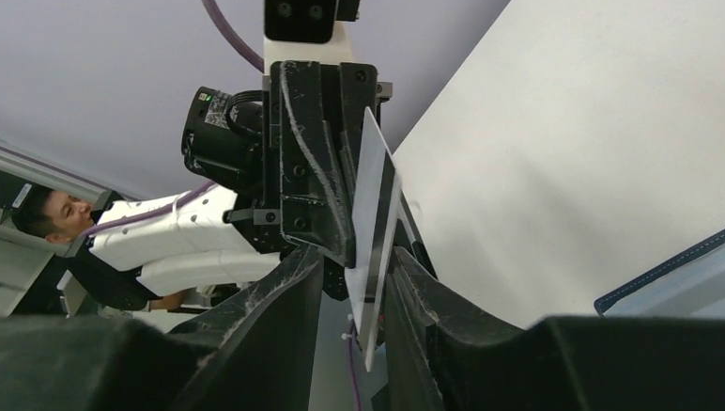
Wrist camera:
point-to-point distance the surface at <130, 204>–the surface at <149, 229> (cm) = 5.6
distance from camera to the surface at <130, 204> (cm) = 42.9
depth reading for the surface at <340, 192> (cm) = 18.3
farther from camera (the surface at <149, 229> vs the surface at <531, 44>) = surface at <531, 44>
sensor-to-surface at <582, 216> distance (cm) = 32.8
